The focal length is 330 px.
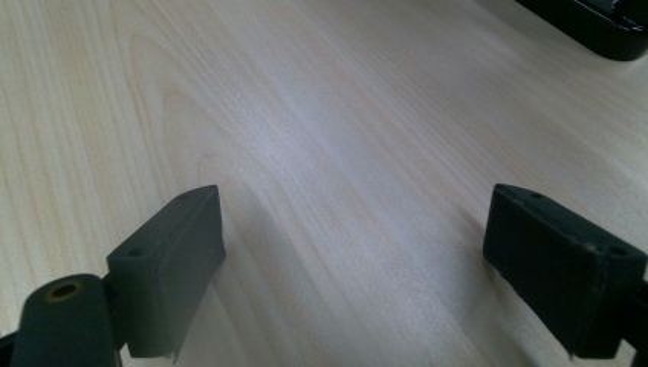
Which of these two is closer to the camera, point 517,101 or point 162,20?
point 517,101

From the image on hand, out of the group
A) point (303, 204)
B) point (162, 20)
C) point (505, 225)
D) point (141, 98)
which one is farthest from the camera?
point (162, 20)

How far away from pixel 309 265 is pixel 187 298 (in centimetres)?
4.1

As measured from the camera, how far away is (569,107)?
0.419 ft

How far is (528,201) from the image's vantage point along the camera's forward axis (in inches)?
3.06

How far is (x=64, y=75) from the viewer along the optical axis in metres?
0.142

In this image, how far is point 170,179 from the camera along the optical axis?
0.116 m

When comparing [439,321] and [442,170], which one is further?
[442,170]

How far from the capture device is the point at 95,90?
137mm

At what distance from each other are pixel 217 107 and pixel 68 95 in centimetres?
6.4

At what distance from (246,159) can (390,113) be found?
0.187ft

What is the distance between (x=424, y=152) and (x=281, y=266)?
0.209 feet

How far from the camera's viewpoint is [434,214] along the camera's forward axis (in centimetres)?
10.7

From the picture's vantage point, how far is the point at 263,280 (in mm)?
99

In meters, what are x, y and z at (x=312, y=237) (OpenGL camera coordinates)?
(-0.003, -0.017, -0.105)

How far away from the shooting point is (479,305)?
0.094 metres

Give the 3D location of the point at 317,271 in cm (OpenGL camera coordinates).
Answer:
(-0.2, -2.6, -10.0)

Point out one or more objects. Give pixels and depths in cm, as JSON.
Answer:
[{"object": "table", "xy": [321, 115], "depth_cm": 12.8}]
